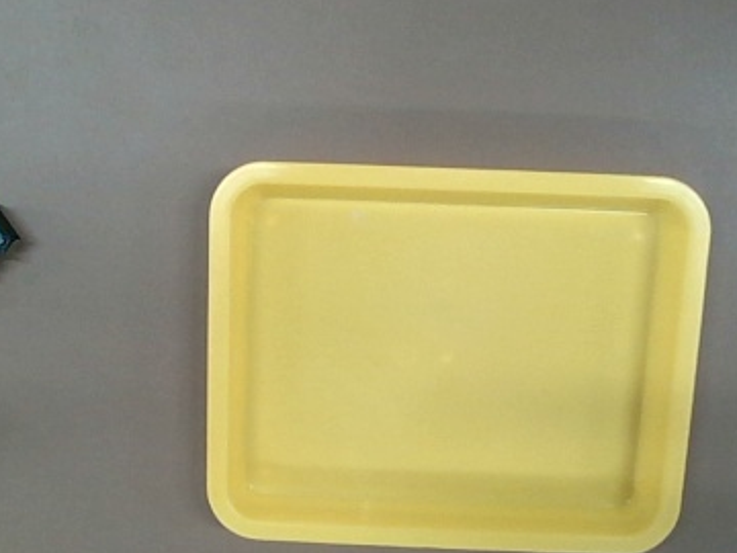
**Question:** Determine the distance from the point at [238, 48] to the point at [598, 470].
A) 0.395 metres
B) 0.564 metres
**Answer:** A

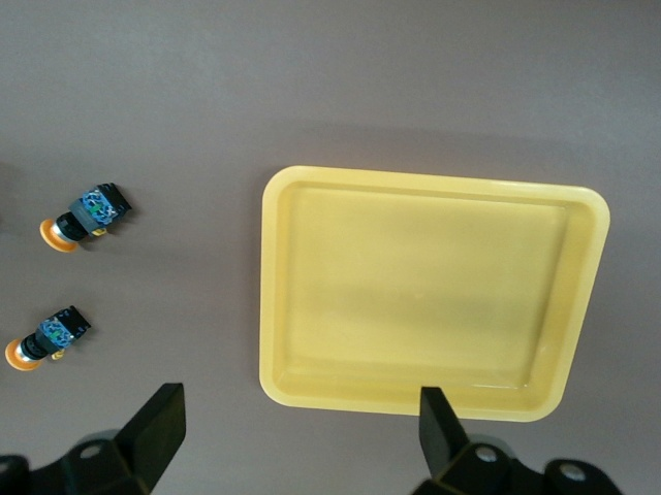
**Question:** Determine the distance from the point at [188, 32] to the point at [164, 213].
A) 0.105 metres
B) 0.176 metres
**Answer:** B

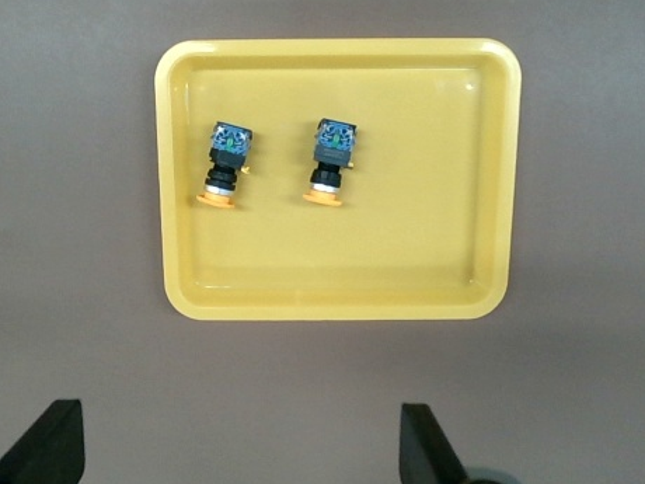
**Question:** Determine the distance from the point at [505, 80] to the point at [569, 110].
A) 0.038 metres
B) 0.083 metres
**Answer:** B

